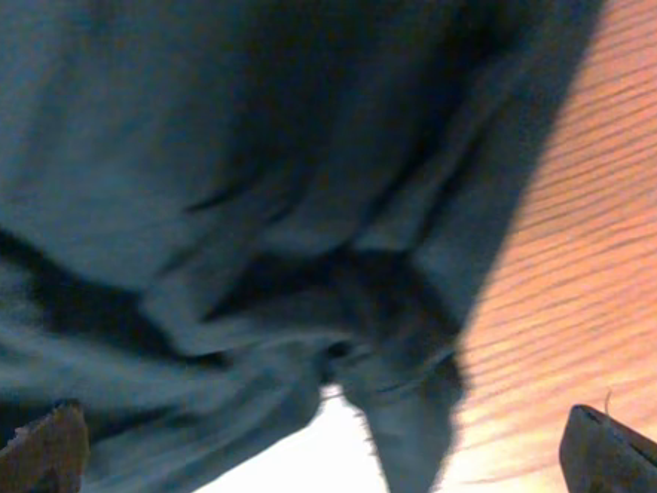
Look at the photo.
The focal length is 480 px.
Where does the black garment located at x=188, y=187 sit, left or right, with respect to the gripper?
Left
From the tips of the fingers, how far forward along the approach axis is the black garment in m? No need to be exact.
0.10 m
